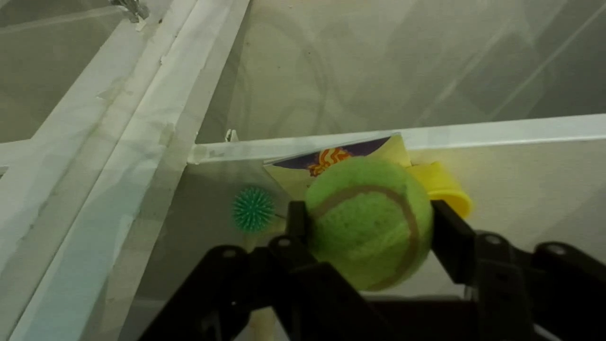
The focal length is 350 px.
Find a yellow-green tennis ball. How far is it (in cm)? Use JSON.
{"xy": [367, 199], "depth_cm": 15.2}
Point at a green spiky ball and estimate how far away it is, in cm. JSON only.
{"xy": [253, 202], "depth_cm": 28.6}
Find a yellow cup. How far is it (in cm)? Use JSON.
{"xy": [442, 187], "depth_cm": 21.7}
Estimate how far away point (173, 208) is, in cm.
33.8
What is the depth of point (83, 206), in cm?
23.4
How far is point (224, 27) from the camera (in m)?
0.35
